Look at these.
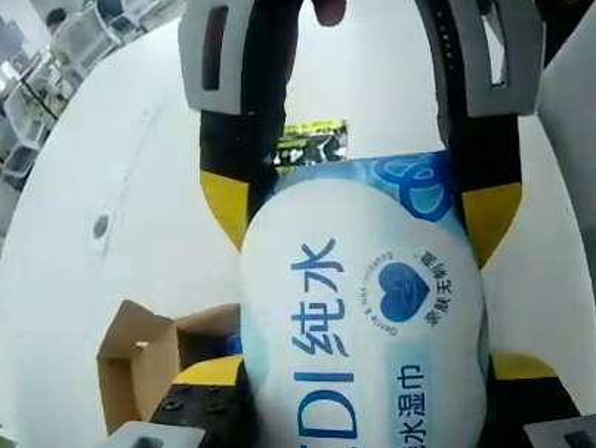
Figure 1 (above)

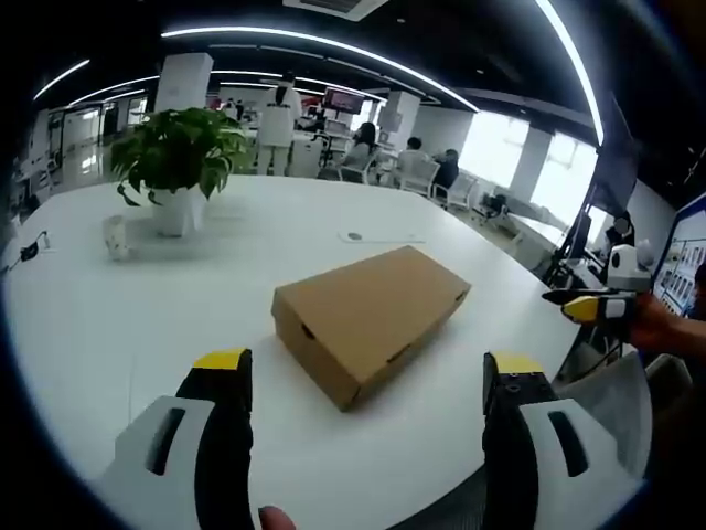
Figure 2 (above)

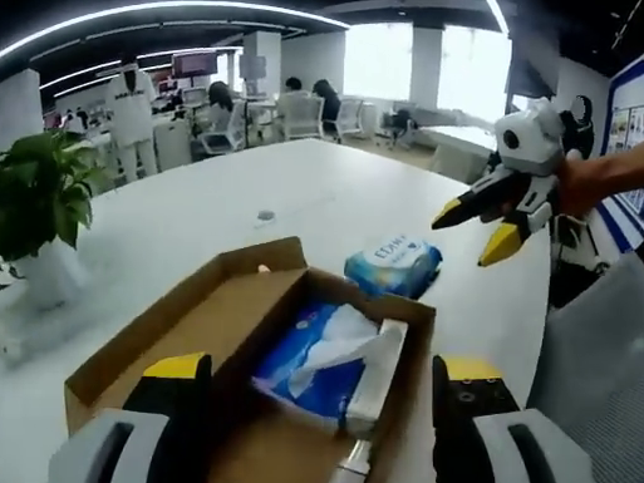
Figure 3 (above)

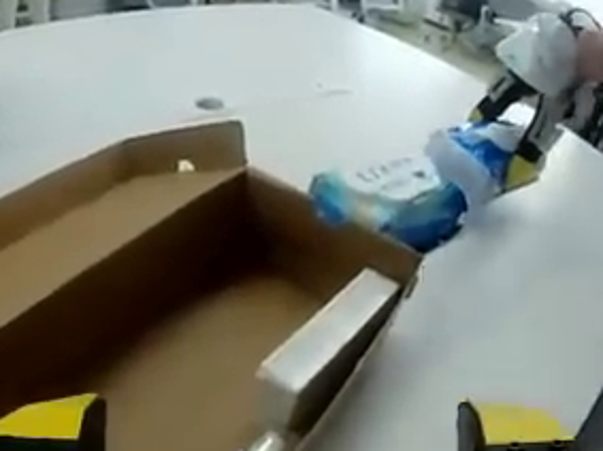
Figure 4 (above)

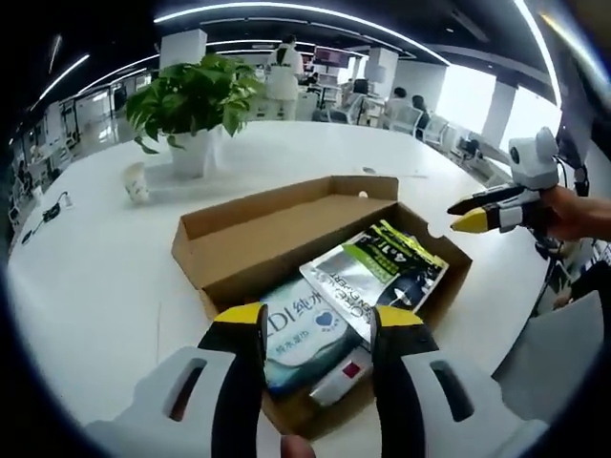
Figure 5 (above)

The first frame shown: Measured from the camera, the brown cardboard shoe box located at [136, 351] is 24.8cm away.
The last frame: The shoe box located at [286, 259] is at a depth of 20.1cm.
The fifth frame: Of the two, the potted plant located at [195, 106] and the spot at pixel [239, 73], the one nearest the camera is the potted plant located at [195, 106].
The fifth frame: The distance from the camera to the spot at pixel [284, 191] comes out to 35.2cm.
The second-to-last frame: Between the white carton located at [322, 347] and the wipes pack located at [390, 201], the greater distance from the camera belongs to the wipes pack.
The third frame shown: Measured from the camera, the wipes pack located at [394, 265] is 35.7cm away.
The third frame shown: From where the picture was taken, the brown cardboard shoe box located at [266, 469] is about 17.7cm away.
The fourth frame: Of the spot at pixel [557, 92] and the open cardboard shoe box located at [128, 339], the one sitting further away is the spot at pixel [557, 92].
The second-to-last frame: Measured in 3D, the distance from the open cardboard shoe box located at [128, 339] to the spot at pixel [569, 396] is 37.0cm.
